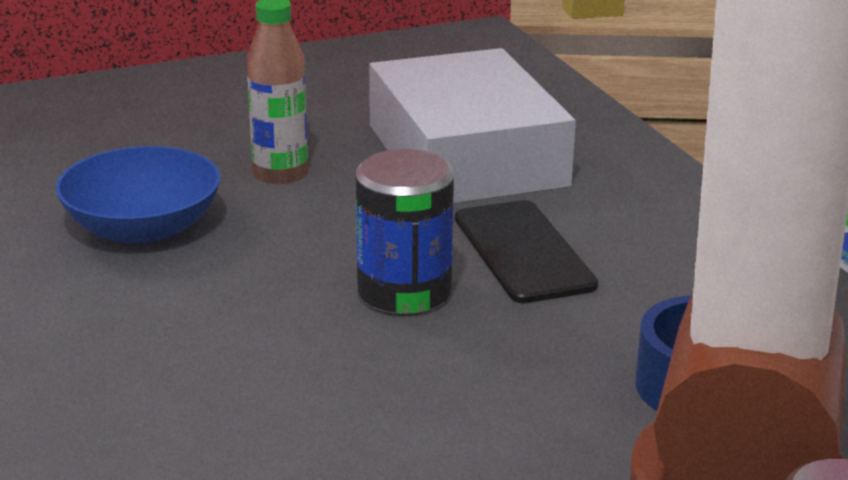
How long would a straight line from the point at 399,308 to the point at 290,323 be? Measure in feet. Looks like 0.3 feet.
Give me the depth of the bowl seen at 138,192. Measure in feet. It's roughly 4.1 feet from the lens.
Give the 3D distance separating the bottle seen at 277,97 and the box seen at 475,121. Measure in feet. That's roughly 0.6 feet.
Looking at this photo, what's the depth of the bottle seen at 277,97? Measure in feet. It's 4.1 feet away.
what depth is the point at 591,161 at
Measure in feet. The camera is 4.3 feet from the point at 591,161.
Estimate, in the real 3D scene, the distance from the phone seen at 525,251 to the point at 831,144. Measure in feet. ~1.5 feet
